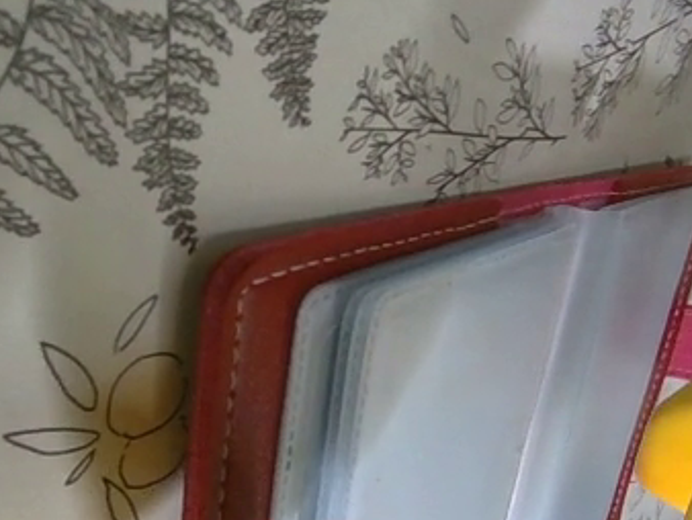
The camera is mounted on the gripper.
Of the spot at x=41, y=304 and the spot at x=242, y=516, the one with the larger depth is the spot at x=242, y=516.
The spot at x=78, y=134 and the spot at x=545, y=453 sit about 118 mm from each other.
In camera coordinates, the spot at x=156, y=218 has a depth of 78 mm.
